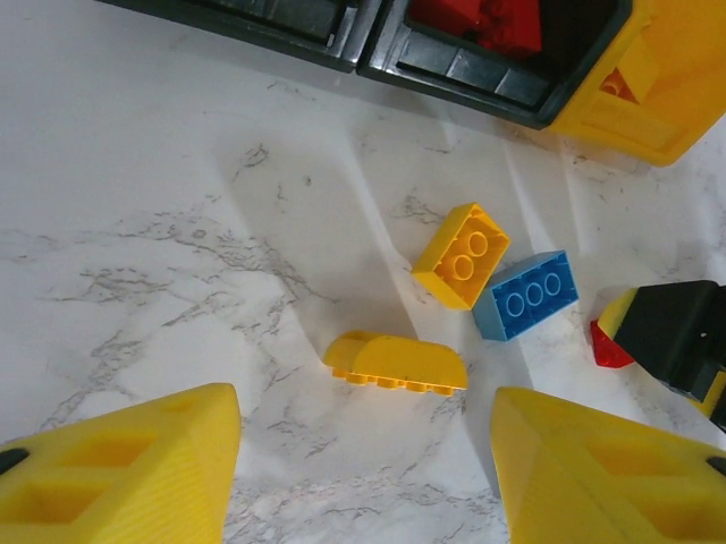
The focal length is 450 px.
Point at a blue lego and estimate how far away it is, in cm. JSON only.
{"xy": [533, 289], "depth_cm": 25.5}
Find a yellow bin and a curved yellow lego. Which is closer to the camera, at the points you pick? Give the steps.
Yellow bin: at (651, 96), depth ~ 30.0 cm
Curved yellow lego: at (364, 357), depth ~ 19.0 cm
Comparison: 19.0 < 30.0
Closer to the camera: curved yellow lego
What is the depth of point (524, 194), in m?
0.281
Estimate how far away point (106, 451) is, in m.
0.072
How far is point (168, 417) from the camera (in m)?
0.075
